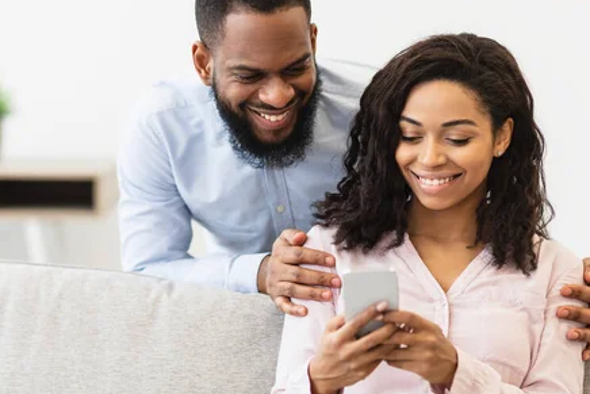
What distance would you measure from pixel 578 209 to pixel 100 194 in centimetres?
169

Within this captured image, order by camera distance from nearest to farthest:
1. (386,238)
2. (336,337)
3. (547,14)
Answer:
(336,337)
(386,238)
(547,14)

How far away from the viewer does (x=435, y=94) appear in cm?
160

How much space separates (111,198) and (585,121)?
1.72 meters

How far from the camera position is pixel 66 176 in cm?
370

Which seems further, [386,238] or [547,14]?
[547,14]

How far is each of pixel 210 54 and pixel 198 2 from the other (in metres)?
0.12

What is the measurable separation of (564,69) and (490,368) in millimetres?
2173

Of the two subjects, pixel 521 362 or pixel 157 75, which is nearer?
pixel 521 362

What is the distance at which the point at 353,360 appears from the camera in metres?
1.40

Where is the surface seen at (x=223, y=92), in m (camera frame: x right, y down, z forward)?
(-0.14, -0.20, 2.03)

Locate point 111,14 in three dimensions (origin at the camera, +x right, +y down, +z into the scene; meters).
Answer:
(-0.67, -0.67, 3.80)

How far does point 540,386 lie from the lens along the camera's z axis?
1559 mm

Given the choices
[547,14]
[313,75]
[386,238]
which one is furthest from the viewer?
[547,14]

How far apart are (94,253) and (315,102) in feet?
7.14

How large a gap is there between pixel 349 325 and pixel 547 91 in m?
2.30

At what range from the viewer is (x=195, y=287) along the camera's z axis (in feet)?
6.06

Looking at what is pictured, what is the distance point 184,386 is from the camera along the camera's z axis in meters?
1.71

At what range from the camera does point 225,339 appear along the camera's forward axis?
176cm

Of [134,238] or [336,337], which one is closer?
[336,337]

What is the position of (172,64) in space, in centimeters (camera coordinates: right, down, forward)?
(-45, -48, 377)

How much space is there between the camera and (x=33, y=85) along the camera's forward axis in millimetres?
3909

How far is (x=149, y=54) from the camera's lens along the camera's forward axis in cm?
379
